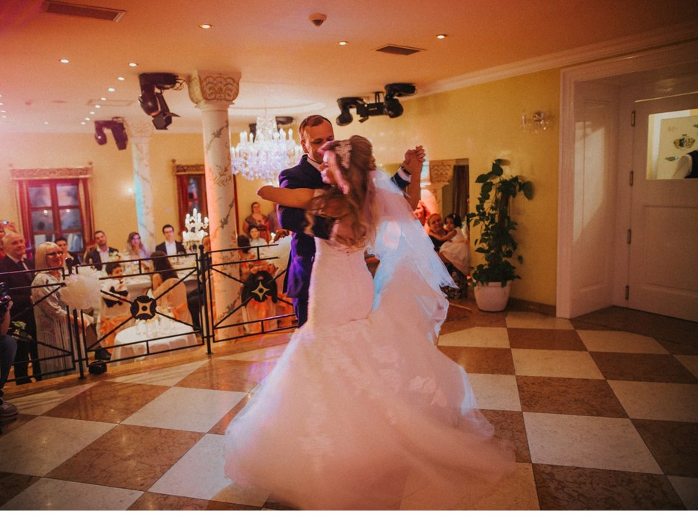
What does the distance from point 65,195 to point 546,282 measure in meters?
10.2

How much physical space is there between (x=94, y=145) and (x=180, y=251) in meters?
3.91

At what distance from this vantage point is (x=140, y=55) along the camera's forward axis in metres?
5.15

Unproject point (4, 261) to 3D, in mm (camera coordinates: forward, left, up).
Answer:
(4662, 3167, 4)

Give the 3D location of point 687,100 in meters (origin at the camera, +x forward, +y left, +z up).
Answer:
(5.24, -3.42, 1.63)

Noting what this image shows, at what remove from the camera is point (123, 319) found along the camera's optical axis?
6.08m

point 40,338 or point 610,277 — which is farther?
point 610,277

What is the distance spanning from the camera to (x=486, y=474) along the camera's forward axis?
2561mm

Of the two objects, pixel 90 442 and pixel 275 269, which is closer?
pixel 90 442

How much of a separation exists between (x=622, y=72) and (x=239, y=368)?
4650mm

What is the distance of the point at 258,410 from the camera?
8.14 feet

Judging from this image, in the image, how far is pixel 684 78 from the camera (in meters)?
5.18

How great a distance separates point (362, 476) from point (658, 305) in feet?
15.9

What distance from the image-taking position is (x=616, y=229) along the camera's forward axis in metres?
6.12

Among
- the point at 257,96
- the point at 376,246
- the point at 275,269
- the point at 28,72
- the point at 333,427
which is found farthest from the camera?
the point at 257,96

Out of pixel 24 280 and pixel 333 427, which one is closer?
pixel 333 427

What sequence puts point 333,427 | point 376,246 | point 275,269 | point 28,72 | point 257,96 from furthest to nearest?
1. point 257,96
2. point 275,269
3. point 28,72
4. point 376,246
5. point 333,427

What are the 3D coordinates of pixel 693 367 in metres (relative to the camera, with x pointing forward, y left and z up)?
(4.12, -2.74, -0.84)

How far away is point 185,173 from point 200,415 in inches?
377

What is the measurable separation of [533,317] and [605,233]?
1.32 metres

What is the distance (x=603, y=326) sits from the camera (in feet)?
17.8

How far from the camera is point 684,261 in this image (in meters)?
5.46

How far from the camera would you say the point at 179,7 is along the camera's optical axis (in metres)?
3.72
